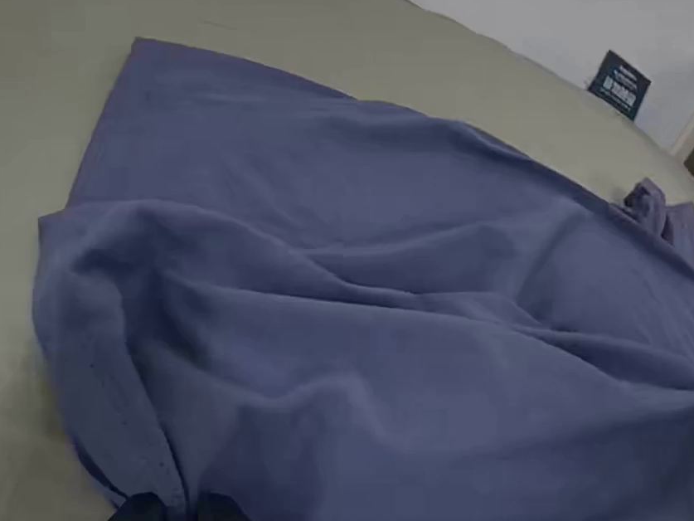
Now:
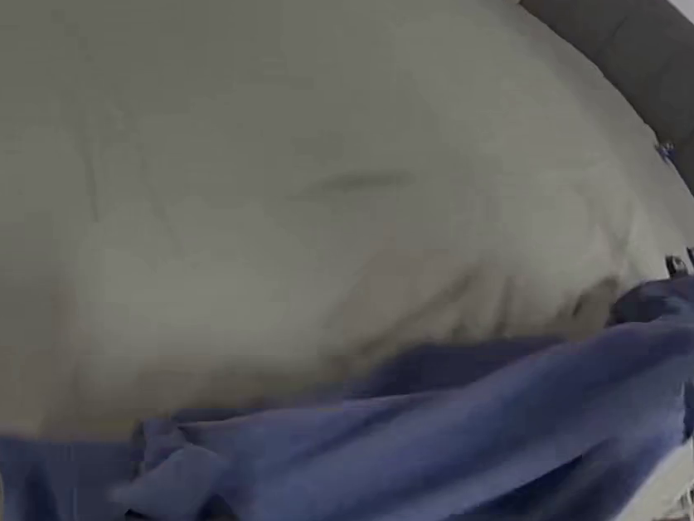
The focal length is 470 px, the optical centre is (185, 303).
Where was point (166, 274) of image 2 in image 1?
out of view
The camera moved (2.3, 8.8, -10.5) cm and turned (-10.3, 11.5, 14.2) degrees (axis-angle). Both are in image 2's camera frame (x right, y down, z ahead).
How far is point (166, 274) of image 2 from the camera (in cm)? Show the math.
Same point in image 1: out of view, so can't triangulate
Depth by eye ~ 23.9 cm
